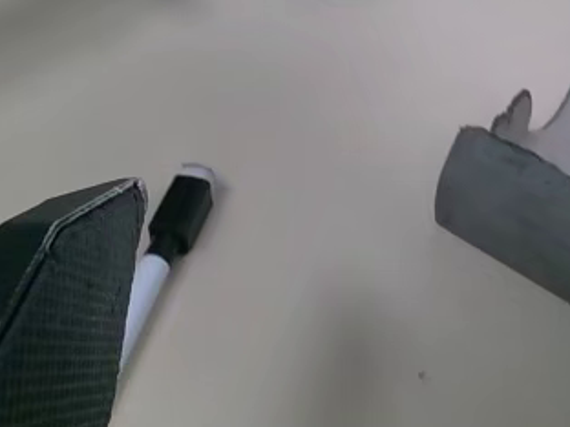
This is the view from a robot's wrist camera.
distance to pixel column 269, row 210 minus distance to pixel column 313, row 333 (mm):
34
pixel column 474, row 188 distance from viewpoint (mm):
203
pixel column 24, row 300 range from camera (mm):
67
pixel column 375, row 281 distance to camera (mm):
209
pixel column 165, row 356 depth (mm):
194
